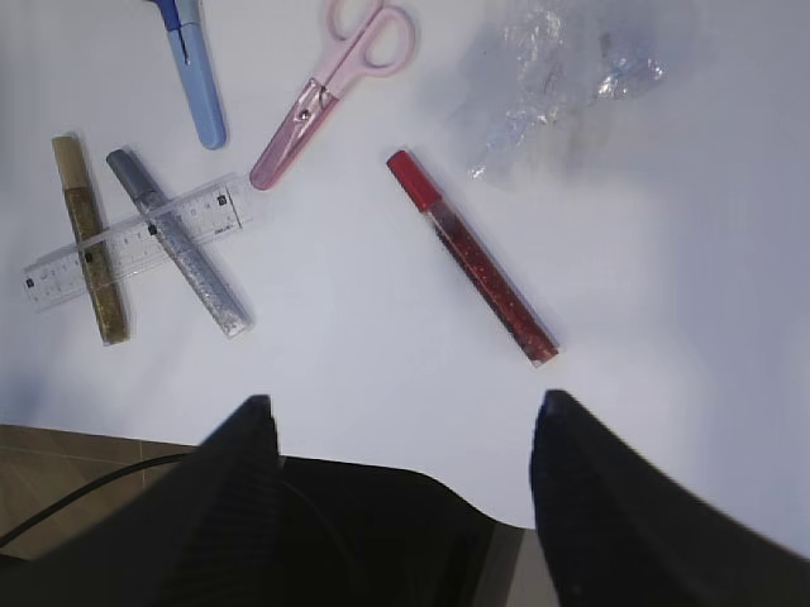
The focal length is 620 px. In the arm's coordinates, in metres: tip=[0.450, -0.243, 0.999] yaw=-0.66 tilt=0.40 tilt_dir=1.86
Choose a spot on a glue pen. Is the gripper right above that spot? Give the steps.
Glue pen: at (470, 257)
Going straight down, the gripper lands at: (526, 253)
Offset right in the picture ≈ -0.027 m
Offset up in the picture ≈ -0.002 m
Picture right, in the arm's axes = (cos(yaw), sin(yaw)) = (cos(-0.66), sin(-0.66)) = (0.790, -0.613)
Picture up, in the arm's axes = (-sin(yaw), cos(yaw)) = (0.613, 0.790)
Move = offset right × picture right + offset up × picture up = -0.027 × (0.790, -0.613) + (-0.002) × (0.613, 0.790) = (-0.023, 0.015) m
Goal = tip + move = (0.450, -0.243) + (-0.023, 0.015) = (0.427, -0.228) m
Distance to move = √((-0.023)² + 0.015²) = 0.027 m
Lined up (within 0.02 m)? 0.027 ≥ 0.02, so no
